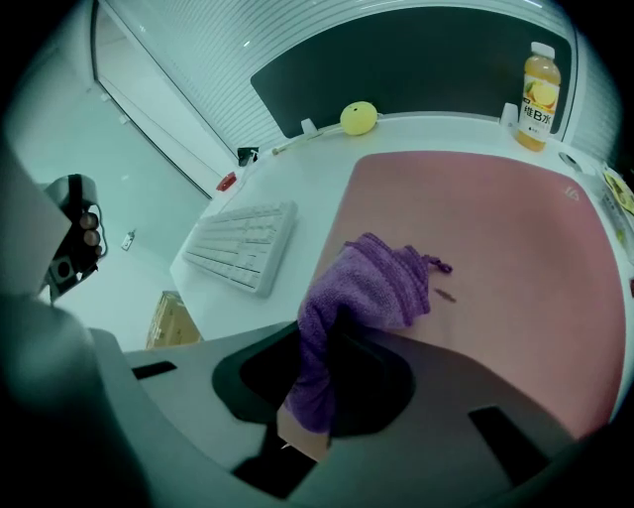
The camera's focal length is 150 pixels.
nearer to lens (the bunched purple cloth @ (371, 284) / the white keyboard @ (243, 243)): the bunched purple cloth
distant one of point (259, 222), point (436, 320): point (259, 222)
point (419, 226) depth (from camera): 13.5 centimeters
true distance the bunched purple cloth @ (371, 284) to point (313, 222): 13.1 centimeters
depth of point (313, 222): 20.3 centimeters
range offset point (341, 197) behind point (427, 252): 8.4 centimeters
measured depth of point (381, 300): 9.1 centimeters
